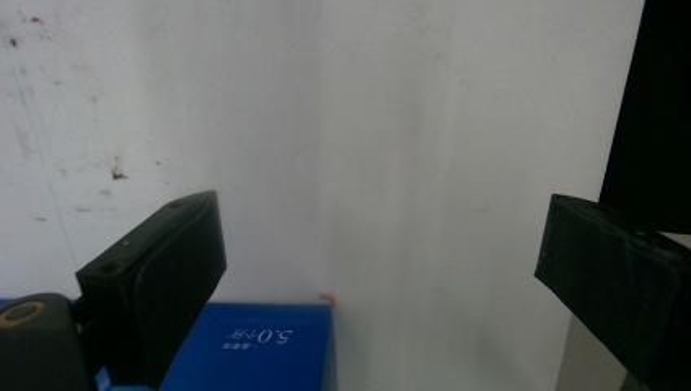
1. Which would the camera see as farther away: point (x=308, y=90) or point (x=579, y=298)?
Point (x=308, y=90), I'd say.
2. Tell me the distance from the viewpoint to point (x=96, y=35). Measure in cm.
16.7 cm from the camera.
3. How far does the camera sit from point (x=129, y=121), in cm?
About 18.1 cm.
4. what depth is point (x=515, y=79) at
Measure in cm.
Estimated at 16.8 cm.
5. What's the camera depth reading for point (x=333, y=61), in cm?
Around 16.7 cm.
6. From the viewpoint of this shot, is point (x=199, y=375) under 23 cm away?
yes
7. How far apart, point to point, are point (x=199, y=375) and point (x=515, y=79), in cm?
20.3 cm or so.
